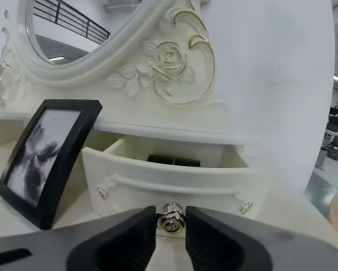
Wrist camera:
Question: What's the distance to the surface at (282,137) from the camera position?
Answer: 0.303 metres

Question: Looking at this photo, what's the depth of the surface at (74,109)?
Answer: 0.168 metres

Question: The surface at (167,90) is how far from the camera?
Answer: 0.270 metres

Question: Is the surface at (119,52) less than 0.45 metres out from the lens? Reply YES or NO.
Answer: YES

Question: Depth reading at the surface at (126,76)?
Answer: 0.273 metres

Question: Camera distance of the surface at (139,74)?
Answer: 0.269 metres

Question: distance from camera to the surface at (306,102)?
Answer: 0.278 metres

